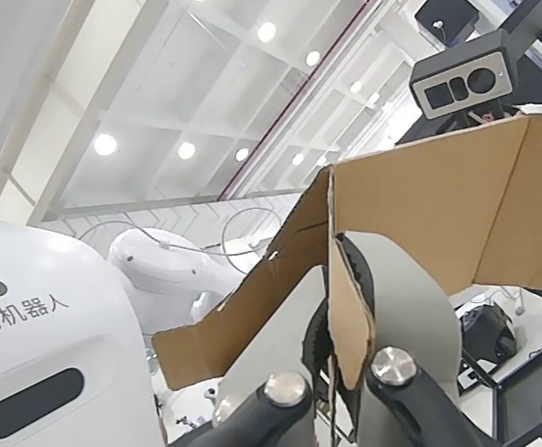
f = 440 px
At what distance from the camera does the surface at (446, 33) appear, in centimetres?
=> 319.1 cm
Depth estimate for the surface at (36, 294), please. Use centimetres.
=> 33.6 cm
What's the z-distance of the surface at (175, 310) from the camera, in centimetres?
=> 54.4 cm
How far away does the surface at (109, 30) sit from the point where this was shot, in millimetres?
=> 3593 mm
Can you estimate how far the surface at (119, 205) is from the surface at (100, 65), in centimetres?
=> 189.9 cm
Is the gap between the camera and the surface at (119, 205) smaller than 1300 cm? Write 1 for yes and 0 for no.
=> 1
